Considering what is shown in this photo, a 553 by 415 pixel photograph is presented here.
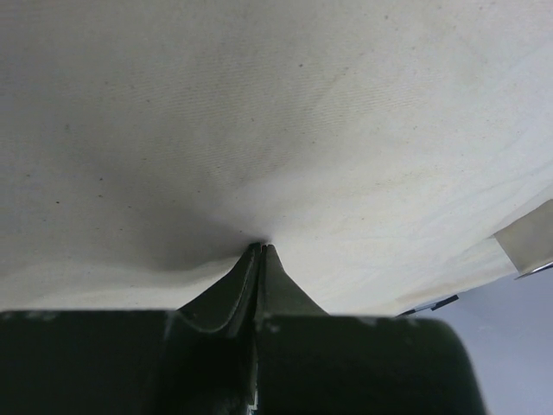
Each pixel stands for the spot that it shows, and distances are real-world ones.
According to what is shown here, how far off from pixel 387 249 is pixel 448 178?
0.270 feet

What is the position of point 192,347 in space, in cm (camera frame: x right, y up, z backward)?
(-1.0, -1.6, -4.0)

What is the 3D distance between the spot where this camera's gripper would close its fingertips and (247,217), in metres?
0.031

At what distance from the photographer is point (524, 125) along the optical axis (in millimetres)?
137

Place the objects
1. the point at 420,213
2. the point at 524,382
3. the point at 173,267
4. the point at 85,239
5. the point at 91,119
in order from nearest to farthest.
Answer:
the point at 91,119 → the point at 85,239 → the point at 173,267 → the point at 420,213 → the point at 524,382

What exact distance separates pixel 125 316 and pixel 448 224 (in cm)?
23.7

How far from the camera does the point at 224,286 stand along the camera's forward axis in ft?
0.311

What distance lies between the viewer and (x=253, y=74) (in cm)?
7.1

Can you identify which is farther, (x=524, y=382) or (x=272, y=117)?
(x=524, y=382)

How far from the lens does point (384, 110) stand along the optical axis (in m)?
0.096

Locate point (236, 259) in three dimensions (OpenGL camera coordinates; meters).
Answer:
(-0.017, -0.022, -0.153)

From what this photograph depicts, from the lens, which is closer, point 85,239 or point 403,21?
point 403,21

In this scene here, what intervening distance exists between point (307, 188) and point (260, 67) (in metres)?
0.055

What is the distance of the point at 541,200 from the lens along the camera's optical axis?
0.857 ft

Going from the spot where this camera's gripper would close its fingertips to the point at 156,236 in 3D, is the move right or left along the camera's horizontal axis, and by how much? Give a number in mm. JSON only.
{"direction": "left", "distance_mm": 34}

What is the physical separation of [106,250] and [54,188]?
0.113 ft

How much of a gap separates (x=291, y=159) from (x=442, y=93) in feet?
0.158

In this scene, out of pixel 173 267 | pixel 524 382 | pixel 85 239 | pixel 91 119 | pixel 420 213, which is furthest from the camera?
pixel 524 382

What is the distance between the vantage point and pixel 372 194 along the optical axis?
0.144 m

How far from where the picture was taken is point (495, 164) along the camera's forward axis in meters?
0.164

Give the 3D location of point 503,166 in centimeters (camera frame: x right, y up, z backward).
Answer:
(11.5, 2.3, -16.9)

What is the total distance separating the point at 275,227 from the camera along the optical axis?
13.8cm

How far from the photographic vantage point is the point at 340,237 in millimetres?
173

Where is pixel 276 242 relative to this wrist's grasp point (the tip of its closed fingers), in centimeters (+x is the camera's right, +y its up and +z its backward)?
(0.6, 0.3, -0.2)

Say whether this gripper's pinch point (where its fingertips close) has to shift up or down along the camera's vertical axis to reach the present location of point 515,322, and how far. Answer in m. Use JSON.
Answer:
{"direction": "down", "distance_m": 0.265}

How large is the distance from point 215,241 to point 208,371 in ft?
0.272

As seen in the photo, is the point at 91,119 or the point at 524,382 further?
the point at 524,382
